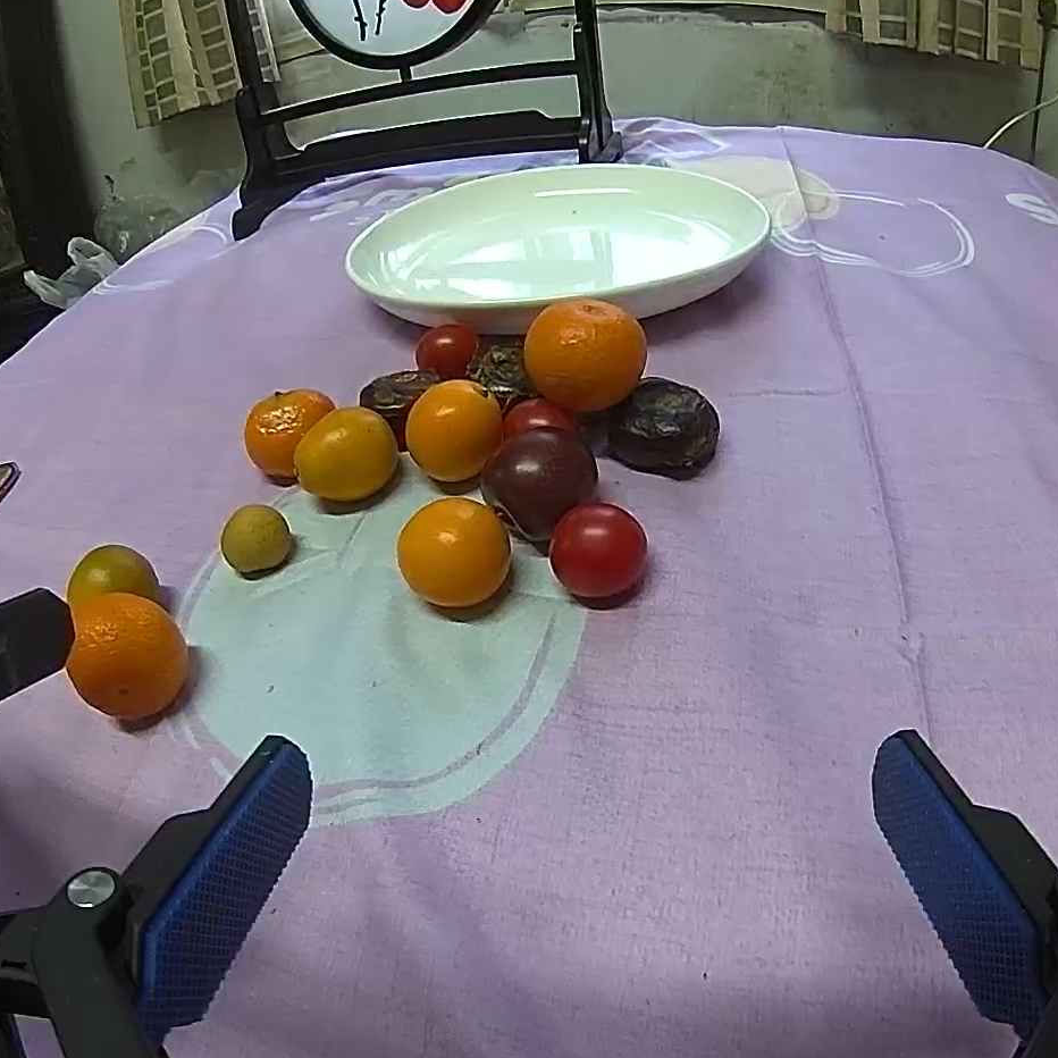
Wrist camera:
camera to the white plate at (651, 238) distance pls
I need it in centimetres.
42.4 centimetres
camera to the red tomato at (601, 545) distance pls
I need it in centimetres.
21.1 centimetres
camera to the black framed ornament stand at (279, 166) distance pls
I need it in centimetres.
58.9 centimetres
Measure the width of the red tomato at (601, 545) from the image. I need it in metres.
0.030 metres
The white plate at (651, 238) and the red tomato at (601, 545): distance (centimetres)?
29.3 centimetres
